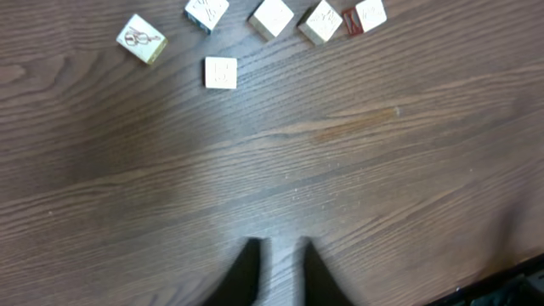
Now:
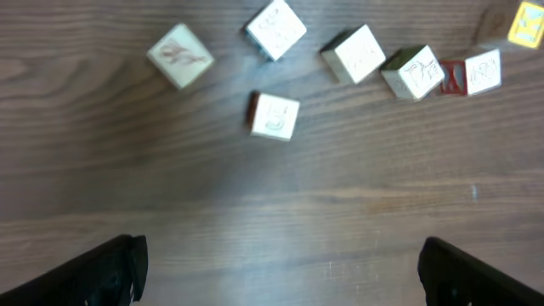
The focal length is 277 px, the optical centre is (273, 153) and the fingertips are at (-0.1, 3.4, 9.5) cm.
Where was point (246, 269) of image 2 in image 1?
[229, 205]
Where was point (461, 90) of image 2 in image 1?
[360, 29]
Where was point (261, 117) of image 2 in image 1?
[210, 74]
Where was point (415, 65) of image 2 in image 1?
[318, 16]
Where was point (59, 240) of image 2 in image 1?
[75, 205]
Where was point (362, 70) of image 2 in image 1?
[279, 27]
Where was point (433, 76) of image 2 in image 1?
[333, 22]
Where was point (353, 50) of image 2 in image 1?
[267, 12]
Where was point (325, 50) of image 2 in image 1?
[249, 17]
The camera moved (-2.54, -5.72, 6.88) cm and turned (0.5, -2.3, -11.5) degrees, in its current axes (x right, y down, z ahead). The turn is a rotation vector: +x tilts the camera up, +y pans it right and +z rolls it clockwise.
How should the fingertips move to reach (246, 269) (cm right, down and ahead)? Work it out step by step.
In image 1: (229, 205)
Lens distortion: small
With the camera's turn undone = (229, 205) rotated by (-0.5, 2.3, 11.5) degrees = (231, 198)
Parallax in y = 198 - 269 = -71 px
Pixels from centre = 198 - 153 = 45 px
Depth = (focal length × move down - pixels from centre × move ahead) / parallax = (277 × (-5.72) - 45 × 6.88) / (-71) = (-1584.44 - 309.6) / (-71) = -1894.04 / (-71) = 26.7 cm
Right of the camera = (x - centre x) × depth / focal length = (246 - 273) × 26.7 / 277 = -2.6 cm
Down from the camera = (y - centre y) × depth / focal length = (269 - 153) × 26.7 / 277 = 11.2 cm
Offset = (right, down, depth) - fingertips = (-2.6, 11.2, 26.7) - (-0.1, 3.4, 9.5) = (-2.5, 7.8, 17.2) cm
Between the fingers? no
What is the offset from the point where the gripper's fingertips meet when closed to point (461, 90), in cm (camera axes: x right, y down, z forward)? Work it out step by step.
In image 1: (360, 29)
Lens distortion: small
With the camera's turn undone = (360, 29) rotated by (-0.5, 2.3, 11.5) degrees = (395, 51)
Parallax in x = 395 - 461 = -66 px
Pixels from centre = 395 - 273 = 122 px
Depth = (focal length × move right - pixels from centre × move ahead) / parallax = (277 × (-2.54) - 122 × 6.88) / (-66) = (-703.58 - 839.36) / (-66) = -1542.94 / (-66) = 23.4 cm
Right of the camera ≈ 16.2 cm
Down from the camera ≈ -5.4 cm
Offset = (right, down, depth) - fingertips = (16.2, -5.4, 23.4) - (-0.1, 3.4, 9.5) = (16.3, -8.8, 13.9) cm
Between the fingers? no
